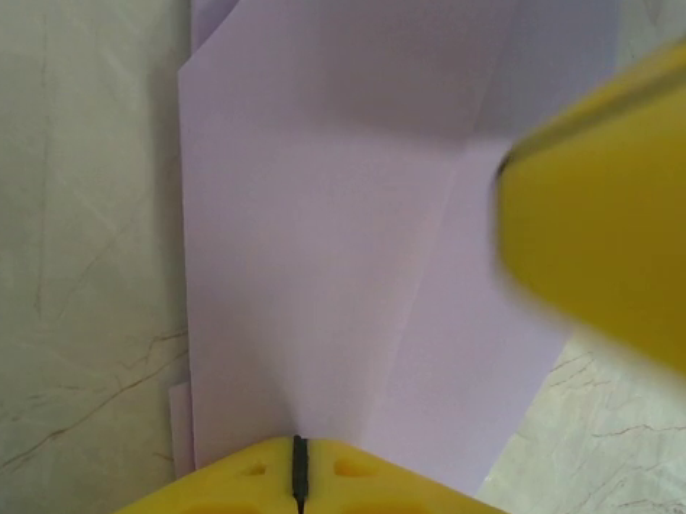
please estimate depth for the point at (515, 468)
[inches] 5.3
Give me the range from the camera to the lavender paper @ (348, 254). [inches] 3.7
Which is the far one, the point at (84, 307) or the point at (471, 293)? point at (471, 293)
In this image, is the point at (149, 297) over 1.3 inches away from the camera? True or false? True
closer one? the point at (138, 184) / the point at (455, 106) point at (138, 184)
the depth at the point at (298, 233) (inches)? 3.4
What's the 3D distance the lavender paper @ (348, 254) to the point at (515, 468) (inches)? 3.0
